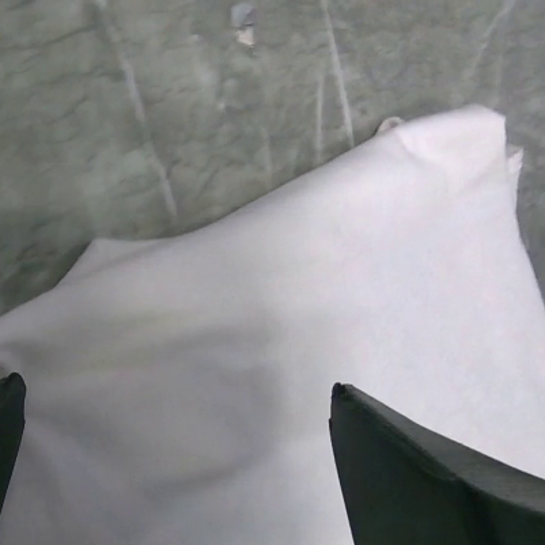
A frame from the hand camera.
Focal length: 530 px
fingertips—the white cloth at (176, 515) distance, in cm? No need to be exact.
4cm

